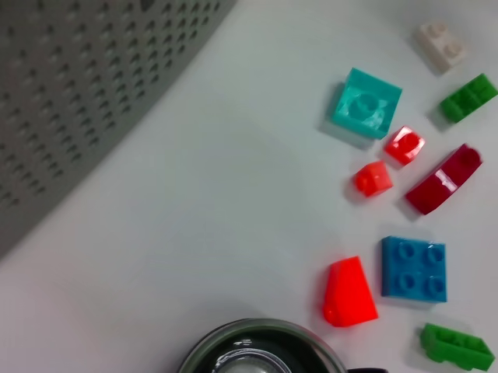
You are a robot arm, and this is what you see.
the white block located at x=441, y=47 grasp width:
19 mm
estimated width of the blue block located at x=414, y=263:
32 mm
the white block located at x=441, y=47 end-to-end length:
32 mm
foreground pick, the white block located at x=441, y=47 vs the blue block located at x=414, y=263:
the blue block
